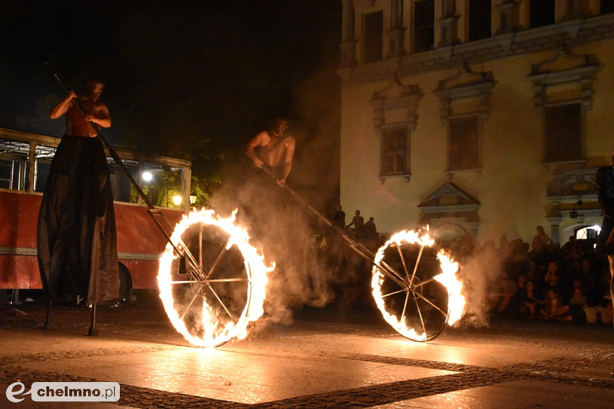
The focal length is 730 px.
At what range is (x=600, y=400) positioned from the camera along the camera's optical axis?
4.65 metres

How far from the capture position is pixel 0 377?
4926mm

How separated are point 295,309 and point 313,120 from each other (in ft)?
49.7

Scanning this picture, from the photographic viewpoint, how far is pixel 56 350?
6.39 m

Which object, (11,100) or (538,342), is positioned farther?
(11,100)

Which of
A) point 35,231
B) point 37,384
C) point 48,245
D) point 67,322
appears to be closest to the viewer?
point 37,384

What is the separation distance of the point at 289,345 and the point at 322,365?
1.46m

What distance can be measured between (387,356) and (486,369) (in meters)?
1.02

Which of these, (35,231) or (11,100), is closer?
(35,231)

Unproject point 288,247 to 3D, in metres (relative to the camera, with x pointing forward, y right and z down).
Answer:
(9.16, -0.23, 0.54)

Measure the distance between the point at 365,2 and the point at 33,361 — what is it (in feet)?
76.6

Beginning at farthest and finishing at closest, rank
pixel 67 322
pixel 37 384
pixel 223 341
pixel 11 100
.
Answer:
pixel 11 100 > pixel 67 322 > pixel 223 341 > pixel 37 384

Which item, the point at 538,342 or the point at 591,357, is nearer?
the point at 591,357

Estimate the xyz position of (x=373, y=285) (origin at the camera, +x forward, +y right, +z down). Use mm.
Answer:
(8578, 787, 953)

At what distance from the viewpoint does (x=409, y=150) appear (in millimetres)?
25578

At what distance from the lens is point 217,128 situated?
91.3ft

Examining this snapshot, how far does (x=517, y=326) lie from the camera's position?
10859mm

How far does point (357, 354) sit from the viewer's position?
6.71 meters

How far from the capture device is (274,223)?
8.78 meters

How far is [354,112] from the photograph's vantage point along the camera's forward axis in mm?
27125

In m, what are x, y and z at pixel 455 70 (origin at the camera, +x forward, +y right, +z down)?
(24.56, 5.00, -4.51)

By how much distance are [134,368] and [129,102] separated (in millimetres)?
23295

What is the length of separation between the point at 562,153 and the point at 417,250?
893 centimetres
